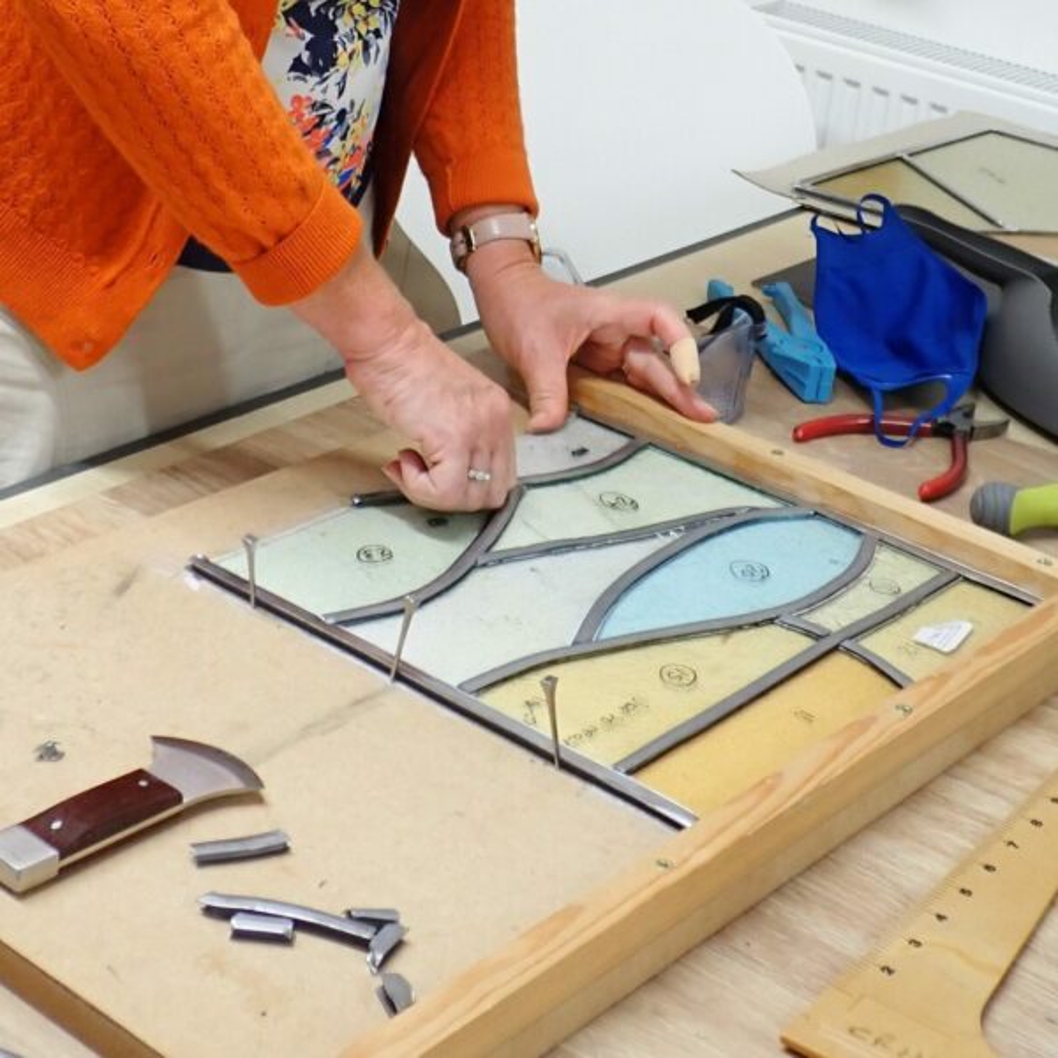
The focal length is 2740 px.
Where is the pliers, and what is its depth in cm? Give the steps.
Pixel: (901, 427)
Edge pixels: (794, 427), (1004, 432)
Span in pixels = √((1004 − 794)² + (432 − 427)²) = 210 px
Real span ≈ 13.0 cm
Depth = focal length × real span / span in pixels = 2740 × 13.0 / 210 = 169.6 cm
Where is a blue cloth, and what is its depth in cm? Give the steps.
Pixel: (896, 312)
Edge pixels: (817, 217), (953, 406)
Span in pixels = √((953 − 817)² + (406 − 217)²) = 233 px
Real span ≈ 14.9 cm
Depth = focal length × real span / span in pixels = 2740 × 14.9 / 233 = 175.2 cm
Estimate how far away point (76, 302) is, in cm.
156.0
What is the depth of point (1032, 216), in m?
1.938
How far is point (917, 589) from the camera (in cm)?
150.4
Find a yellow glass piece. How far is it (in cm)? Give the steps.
Pixel: (642, 688)
Edge pixels: (487, 702), (808, 646)
Span in pixels = √((808 − 487)² + (702 − 646)²) = 326 px
Real span ≈ 16.6 cm
Depth = focal length × real span / span in pixels = 2740 × 16.6 / 326 = 139.5 cm
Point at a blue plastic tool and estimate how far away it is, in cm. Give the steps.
Pixel: (792, 346)
Edge pixels: (722, 279), (829, 399)
Span in pixels = √((829 − 722)² + (399 − 279)²) = 161 px
Real span ≈ 10.3 cm
Depth = focal length × real span / span in pixels = 2740 × 10.3 / 161 = 175.3 cm
